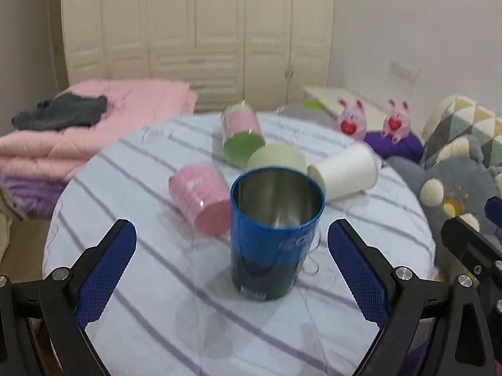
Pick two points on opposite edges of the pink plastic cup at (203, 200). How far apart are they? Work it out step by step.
Actual span ≈ 6.0 cm
Edges: (182, 215), (227, 183)
Apparent span = sqrt((227 - 182)^2 + (215 - 183)^2) = 55 px
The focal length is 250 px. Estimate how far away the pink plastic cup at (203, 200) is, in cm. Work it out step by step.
Distance from the camera = focal length * actual span / apparent span = 250 * 6.0 / 55 = 27.3 cm
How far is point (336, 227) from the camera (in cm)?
10.0
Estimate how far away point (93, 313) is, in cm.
6.3
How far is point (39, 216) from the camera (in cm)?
85.3
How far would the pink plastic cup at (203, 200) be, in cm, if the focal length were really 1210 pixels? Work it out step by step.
Distance from the camera = focal length * actual span / apparent span = 1210 * 6.0 / 55 = 132.0 cm
